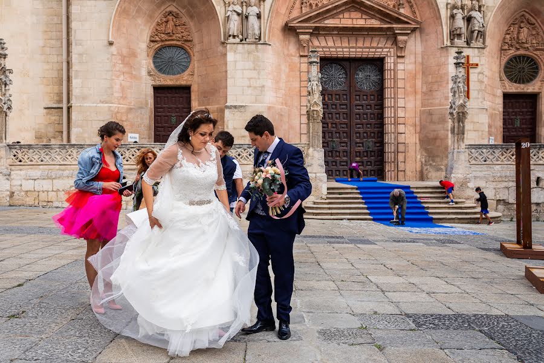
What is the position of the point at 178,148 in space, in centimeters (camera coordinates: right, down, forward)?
(-80, -28, 448)

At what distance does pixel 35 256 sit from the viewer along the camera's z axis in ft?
27.3

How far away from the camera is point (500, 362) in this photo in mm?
3959

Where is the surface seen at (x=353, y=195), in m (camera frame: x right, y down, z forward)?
(2.76, 0.46, 17.75)

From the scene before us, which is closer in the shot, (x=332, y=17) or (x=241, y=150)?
(x=241, y=150)

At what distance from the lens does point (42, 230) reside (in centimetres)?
1169

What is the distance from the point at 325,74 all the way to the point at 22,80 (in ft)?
42.1

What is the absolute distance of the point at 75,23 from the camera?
69.1 ft

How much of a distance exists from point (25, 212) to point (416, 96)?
16063mm

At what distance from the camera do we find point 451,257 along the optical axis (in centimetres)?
910

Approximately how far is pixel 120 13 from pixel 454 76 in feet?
43.7

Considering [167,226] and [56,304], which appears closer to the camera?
[167,226]

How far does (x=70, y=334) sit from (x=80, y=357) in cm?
62

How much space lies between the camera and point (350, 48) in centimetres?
2242

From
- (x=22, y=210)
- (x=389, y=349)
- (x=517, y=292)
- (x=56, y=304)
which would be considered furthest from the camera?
(x=22, y=210)

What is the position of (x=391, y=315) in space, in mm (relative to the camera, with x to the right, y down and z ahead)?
(1201, 1340, 5238)

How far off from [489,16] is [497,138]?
5123 millimetres

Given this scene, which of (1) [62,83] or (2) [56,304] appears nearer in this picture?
(2) [56,304]

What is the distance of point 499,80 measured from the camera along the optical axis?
2312cm

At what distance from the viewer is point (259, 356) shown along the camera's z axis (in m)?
4.04

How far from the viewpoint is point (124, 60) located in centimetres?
2184

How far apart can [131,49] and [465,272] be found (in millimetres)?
18175

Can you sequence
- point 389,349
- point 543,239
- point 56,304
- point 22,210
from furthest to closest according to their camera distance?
1. point 22,210
2. point 543,239
3. point 56,304
4. point 389,349
